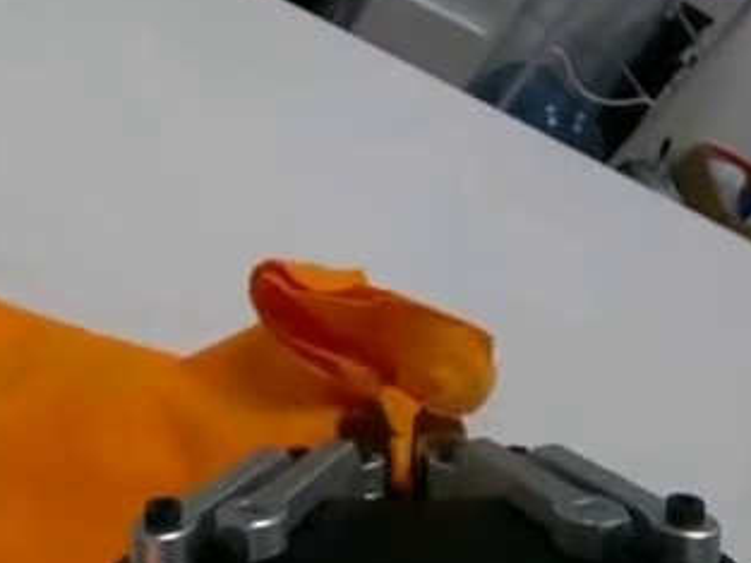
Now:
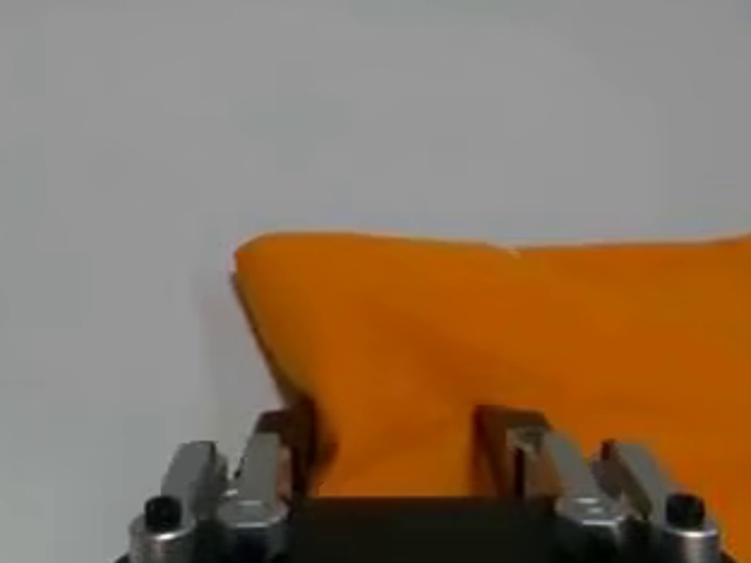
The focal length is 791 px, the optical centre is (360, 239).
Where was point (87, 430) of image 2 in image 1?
out of view
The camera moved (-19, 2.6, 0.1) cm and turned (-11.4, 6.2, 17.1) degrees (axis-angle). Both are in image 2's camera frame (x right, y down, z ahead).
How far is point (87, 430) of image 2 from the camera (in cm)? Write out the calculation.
Same point in image 1: out of view, so can't triangulate
Depth by eye ≈ 21.5 cm
